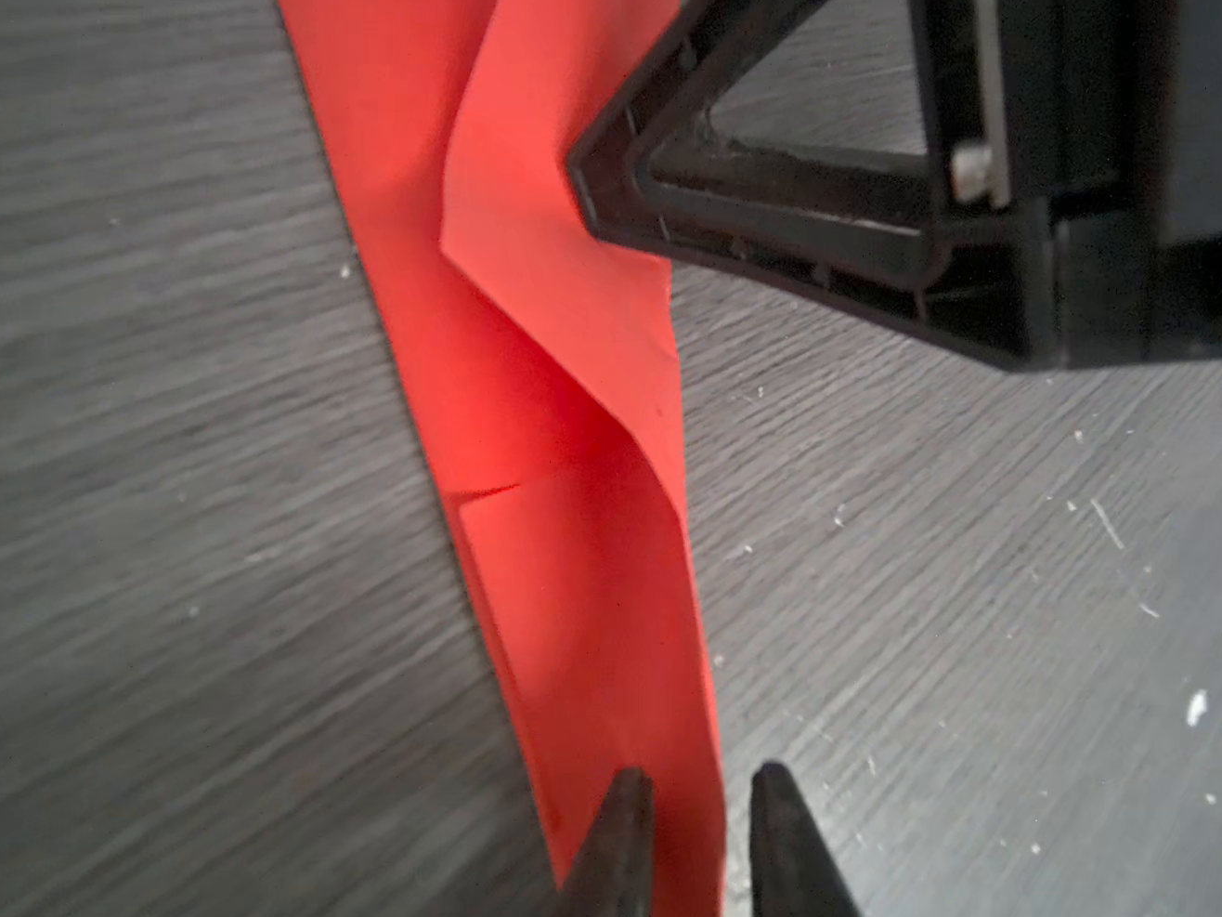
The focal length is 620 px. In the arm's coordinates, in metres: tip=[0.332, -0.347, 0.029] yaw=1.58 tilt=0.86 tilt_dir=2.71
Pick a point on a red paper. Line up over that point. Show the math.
Red paper: at (467, 37)
Going straight down, the gripper lands at: (687, 807)
Offset right in the image ≈ -0.043 m
Offset up in the image ≈ 0.124 m
Image right, in the arm's axes = (cos(yaw), sin(yaw)) = (cos(1.58), sin(1.58)) = (-0.009, 1.000)
Image up, in the arm's axes = (-sin(yaw), cos(yaw)) = (-1.000, -0.009)
Move = offset right × image right + offset up × image up = -0.043 × (-0.009, 1.000) + 0.124 × (-1.000, -0.009) = (-0.124, -0.044) m
Goal = tip + move = (0.332, -0.347) + (-0.124, -0.044) = (0.208, -0.391) m
Length of the move = √((-0.124)² + (-0.044)²) = 0.132 m
Lined up already (within 0.02 m)? 0.132 ≥ 0.02, so no
